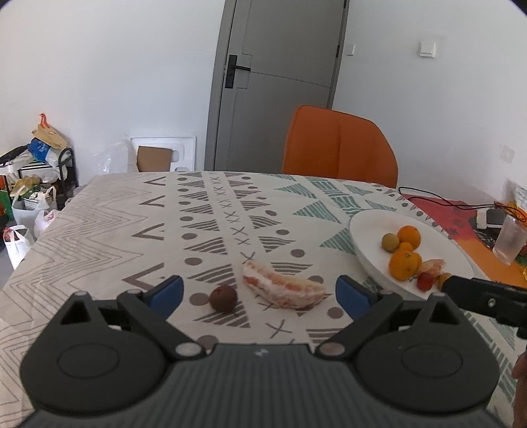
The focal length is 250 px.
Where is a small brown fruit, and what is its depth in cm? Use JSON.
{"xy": [223, 298], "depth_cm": 20.1}
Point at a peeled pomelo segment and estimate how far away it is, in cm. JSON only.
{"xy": [283, 286], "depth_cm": 22.0}
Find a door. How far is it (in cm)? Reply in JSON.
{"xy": [280, 82], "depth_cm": 149.8}
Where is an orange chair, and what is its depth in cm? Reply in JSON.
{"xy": [339, 148], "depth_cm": 82.8}
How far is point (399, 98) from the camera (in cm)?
102.3
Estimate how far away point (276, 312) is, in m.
0.21
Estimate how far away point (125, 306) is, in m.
0.08
